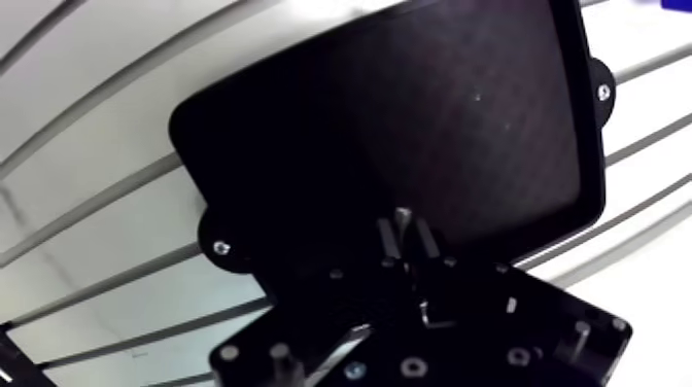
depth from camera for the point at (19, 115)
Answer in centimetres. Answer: 16.8 centimetres
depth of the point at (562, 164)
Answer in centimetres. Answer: 19.2 centimetres
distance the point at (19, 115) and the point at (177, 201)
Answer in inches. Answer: 4.4 inches
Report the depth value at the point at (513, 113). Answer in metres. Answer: 0.179 metres
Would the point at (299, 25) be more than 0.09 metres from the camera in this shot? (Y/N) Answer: Y
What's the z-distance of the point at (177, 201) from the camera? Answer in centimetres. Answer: 19.8 centimetres
